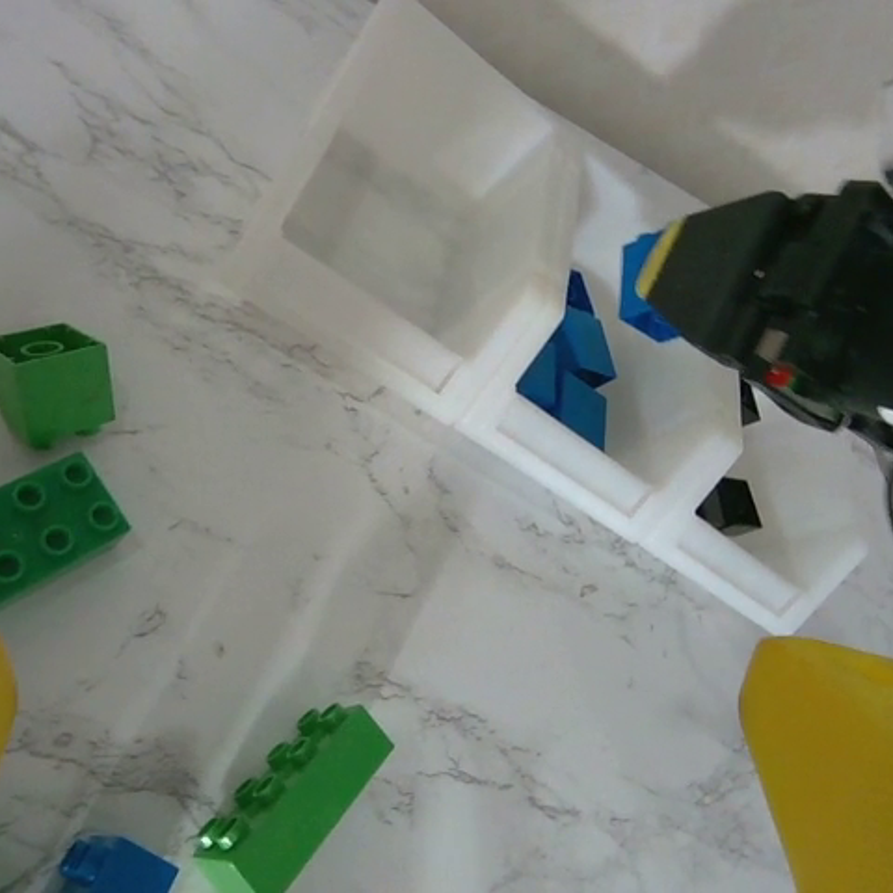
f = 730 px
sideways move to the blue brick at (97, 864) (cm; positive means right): -7.3
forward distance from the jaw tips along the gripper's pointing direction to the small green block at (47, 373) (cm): 14.4
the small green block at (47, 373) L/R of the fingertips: left
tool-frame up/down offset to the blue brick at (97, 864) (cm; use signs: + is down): 11.5
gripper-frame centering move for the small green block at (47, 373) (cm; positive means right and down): (-10.7, 2.3)
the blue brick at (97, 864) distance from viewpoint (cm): 18.8
